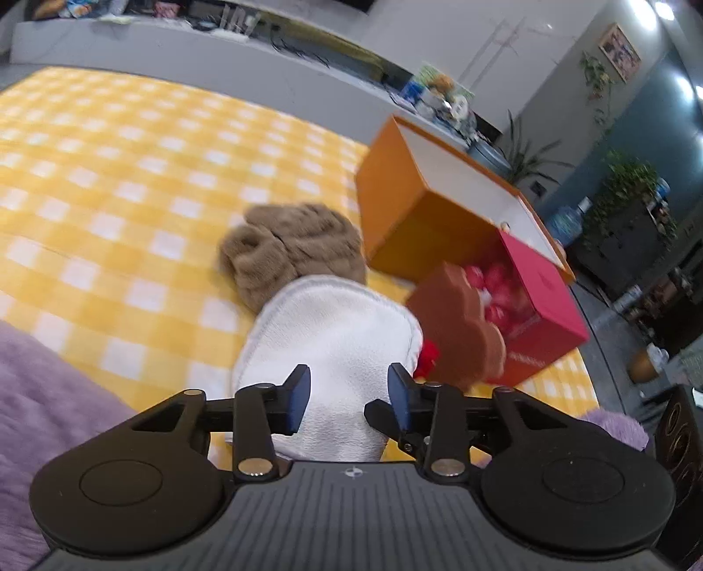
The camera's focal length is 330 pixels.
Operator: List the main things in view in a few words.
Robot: white cloth, brown fuzzy cloth, orange box, red box, checked tablecloth, black gripper
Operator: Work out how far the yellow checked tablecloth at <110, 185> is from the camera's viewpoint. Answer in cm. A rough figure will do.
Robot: 25 cm
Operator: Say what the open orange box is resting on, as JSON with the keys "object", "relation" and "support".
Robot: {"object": "open orange box", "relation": "on", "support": "yellow checked tablecloth"}
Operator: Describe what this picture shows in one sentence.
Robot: A black two-fingered gripper faces a folded white cloth, a bundled brown fuzzy cloth and some boxes on a yellow and white checked tablecloth, with a cluttered counter and plants in the background.
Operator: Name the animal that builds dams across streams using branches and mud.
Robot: the beaver
